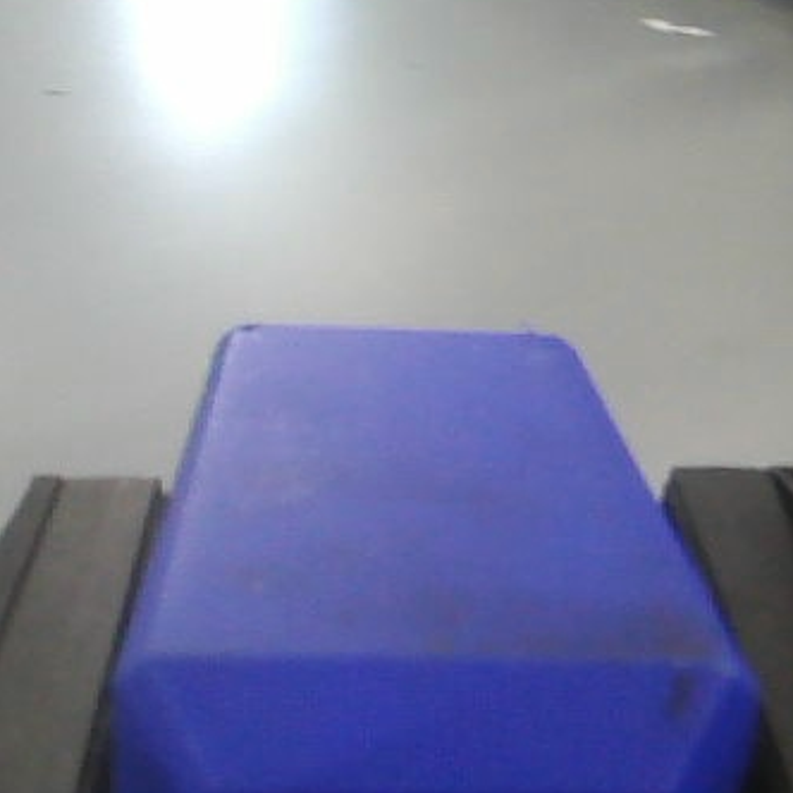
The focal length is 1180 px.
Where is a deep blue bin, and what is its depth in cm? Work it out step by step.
Pixel: (423, 622)
Edges: (142, 585), (703, 585)
Apparent size = 703 − 142 = 561 px
Physical size ≈ 4.2 cm
Distance = focal length × physical size / apparent size = 1180 × 4.2 / 561 = 8.8 cm
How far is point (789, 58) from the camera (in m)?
2.658
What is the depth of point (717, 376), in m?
1.710
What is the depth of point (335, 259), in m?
1.872
